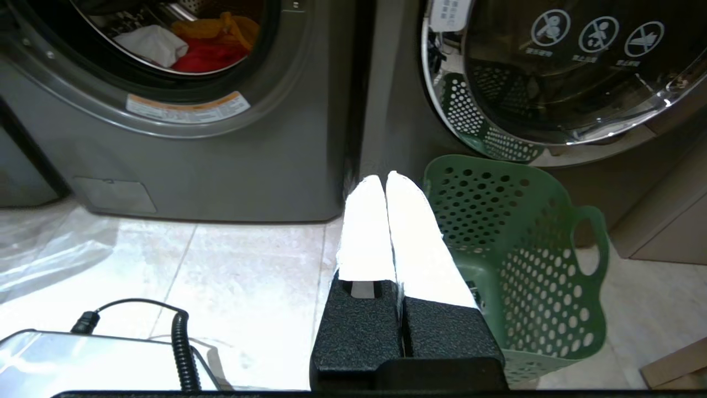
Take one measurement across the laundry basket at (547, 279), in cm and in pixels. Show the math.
True span ≈ 37.1 cm
Endpoints: (493, 161), (583, 358)
Span in the image = √((583 − 493)² + (358 − 161)²) = 217 px
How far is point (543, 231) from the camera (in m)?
0.699
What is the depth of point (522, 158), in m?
0.697
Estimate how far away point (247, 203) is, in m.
0.865
